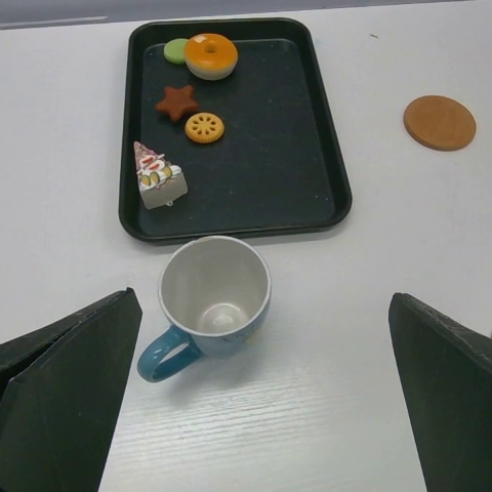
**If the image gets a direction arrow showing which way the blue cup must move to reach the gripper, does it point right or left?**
Right.

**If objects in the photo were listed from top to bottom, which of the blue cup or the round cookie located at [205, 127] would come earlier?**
The round cookie.

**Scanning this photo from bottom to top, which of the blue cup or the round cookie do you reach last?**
The round cookie.

